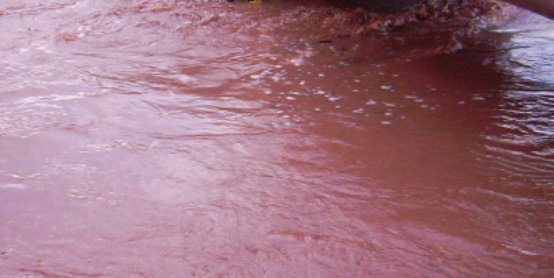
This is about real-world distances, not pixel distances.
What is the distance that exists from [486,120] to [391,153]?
0.89 meters

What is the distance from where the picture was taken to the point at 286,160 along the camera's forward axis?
5.19 m

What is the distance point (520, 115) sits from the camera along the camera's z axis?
5886mm

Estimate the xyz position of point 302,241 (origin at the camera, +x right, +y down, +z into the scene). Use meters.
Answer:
(0.13, 0.51, 4.28)

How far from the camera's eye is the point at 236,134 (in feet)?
18.3

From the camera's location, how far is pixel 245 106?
6.05 m

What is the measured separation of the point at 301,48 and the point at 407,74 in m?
1.06

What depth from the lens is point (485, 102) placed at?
6.13 meters

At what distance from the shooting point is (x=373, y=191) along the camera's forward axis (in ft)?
15.7

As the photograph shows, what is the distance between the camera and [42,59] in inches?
278

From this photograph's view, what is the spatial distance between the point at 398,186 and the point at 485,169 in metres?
0.55

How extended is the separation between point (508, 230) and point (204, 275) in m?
1.52

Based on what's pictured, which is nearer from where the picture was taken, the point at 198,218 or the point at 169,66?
the point at 198,218

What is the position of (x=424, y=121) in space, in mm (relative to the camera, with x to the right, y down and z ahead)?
(965, -114, 5763)

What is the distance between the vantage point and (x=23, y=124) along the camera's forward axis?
18.7ft

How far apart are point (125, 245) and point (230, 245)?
52 centimetres

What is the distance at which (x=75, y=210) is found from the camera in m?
4.57

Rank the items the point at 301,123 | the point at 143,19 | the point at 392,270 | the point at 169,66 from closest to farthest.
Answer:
the point at 392,270 < the point at 301,123 < the point at 169,66 < the point at 143,19

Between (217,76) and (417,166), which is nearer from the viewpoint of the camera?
(417,166)

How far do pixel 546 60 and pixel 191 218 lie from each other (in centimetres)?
385

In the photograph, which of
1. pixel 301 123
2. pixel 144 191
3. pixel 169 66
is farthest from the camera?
pixel 169 66

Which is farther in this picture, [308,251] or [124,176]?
[124,176]

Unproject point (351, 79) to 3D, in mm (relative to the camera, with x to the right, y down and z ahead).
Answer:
(568, -454, 6617)
